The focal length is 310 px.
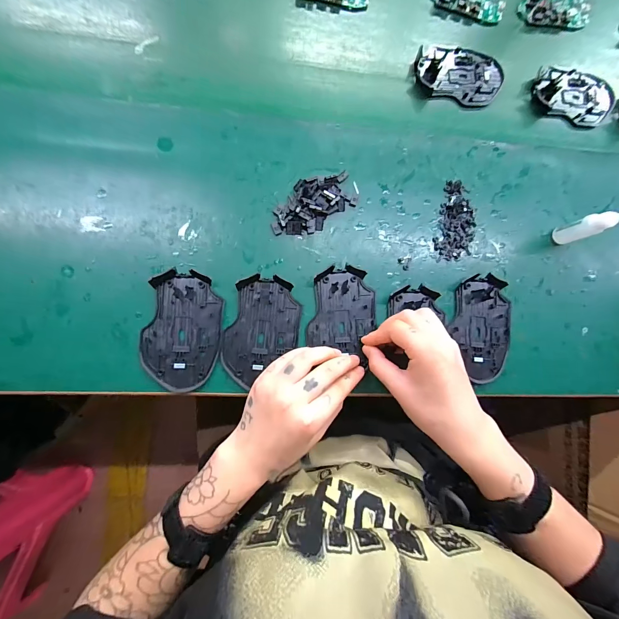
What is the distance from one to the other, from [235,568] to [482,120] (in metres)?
0.521

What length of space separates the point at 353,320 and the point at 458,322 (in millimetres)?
120

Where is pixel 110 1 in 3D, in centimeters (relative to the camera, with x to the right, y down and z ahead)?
(-21.8, -33.8, 34.1)

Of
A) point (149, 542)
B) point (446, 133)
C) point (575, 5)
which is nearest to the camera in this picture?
point (149, 542)

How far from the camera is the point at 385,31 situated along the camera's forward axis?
0.380 m

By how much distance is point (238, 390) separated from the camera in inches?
12.41

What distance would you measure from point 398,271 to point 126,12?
0.412 meters

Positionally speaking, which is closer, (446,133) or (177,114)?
(177,114)

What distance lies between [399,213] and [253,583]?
1.150 feet

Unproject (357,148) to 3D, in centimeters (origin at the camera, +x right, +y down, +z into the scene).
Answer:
(5.3, -18.1, 34.9)

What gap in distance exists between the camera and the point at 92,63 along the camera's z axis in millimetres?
332

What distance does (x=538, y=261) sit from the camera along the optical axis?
371mm

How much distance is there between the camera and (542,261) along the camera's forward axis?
0.372 metres

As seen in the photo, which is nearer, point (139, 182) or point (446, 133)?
point (139, 182)

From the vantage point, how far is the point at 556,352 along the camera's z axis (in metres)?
0.366

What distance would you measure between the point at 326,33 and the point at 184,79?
177mm

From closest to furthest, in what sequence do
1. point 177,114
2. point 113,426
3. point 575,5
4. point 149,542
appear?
point 149,542 < point 177,114 < point 575,5 < point 113,426

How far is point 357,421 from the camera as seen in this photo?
0.439 m

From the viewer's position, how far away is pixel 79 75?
32.9 cm

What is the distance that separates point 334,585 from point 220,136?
39.6 cm

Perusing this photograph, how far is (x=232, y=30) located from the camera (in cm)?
35.6

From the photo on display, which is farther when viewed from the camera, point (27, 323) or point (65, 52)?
point (65, 52)

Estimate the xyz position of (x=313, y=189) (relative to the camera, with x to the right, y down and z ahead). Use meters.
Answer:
(0.004, -0.128, 0.332)
